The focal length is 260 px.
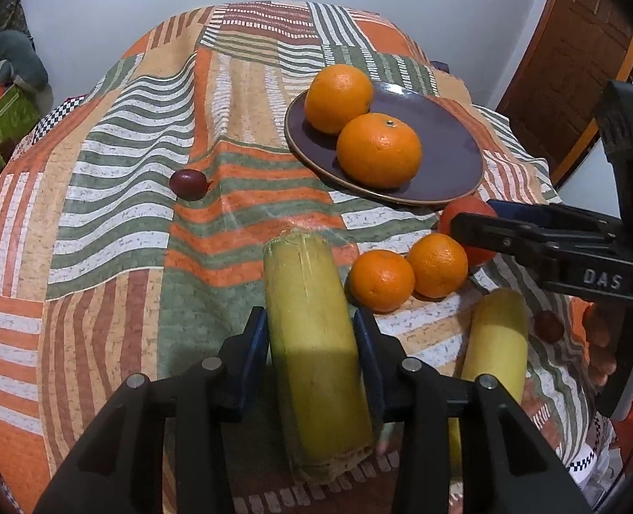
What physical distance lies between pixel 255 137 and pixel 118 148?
5.30 inches

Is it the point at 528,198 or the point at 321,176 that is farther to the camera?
the point at 528,198

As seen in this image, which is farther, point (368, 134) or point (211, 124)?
point (211, 124)

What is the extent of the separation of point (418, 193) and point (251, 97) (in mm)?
195

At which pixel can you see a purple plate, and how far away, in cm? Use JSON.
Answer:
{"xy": [441, 142], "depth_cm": 22.9}

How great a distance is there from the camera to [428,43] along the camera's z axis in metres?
1.086

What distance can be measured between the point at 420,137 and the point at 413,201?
10.3 centimetres

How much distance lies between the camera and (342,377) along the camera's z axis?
0.089m

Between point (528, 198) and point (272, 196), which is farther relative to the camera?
point (528, 198)

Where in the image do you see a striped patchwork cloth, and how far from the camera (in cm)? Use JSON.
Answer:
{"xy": [141, 228], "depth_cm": 12.7}

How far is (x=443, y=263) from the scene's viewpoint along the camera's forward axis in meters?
0.130

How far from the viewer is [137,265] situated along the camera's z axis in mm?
113

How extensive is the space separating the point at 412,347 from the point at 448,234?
0.232 ft

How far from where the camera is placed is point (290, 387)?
0.090m

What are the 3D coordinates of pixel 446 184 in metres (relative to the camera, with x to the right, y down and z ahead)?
(0.108, -0.060, 0.194)

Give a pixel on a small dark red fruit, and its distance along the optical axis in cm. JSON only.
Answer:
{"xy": [189, 184], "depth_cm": 16.1}

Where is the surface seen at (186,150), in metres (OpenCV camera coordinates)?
(-0.112, -0.091, 0.194)

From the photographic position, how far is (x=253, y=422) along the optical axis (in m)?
0.088

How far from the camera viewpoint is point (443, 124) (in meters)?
0.240

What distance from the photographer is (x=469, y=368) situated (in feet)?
0.351

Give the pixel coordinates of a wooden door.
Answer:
(570,78)
